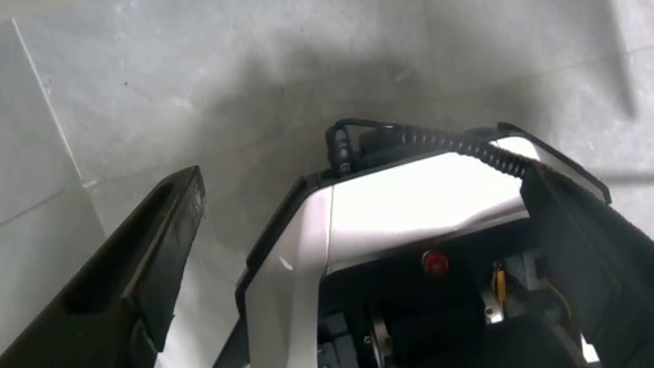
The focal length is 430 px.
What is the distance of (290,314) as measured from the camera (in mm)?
465

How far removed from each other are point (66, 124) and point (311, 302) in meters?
0.428

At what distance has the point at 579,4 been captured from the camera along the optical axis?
639mm

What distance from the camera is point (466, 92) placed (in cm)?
66.0

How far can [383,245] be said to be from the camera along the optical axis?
17.91 inches

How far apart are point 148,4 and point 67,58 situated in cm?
12.9

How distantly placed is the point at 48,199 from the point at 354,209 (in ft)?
1.324

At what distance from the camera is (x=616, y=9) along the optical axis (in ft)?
2.119

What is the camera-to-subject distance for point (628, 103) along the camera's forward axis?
2.285 feet

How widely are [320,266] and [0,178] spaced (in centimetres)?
37.0

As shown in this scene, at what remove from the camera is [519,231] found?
1.537ft

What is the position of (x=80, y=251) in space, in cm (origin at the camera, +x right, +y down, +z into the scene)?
(-34.3, 9.5, 59.4)

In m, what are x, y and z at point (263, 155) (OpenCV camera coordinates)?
(-0.096, -0.042, 0.653)

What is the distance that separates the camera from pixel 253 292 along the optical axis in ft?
1.542

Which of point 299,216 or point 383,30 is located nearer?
point 299,216

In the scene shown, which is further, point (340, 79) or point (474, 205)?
point (340, 79)

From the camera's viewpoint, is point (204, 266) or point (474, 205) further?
point (204, 266)

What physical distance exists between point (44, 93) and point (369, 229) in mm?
480

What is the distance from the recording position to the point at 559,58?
66.1cm

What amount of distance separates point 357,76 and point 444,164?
25.8cm

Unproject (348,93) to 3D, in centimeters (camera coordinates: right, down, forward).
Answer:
(3.1, -13.3, 63.9)
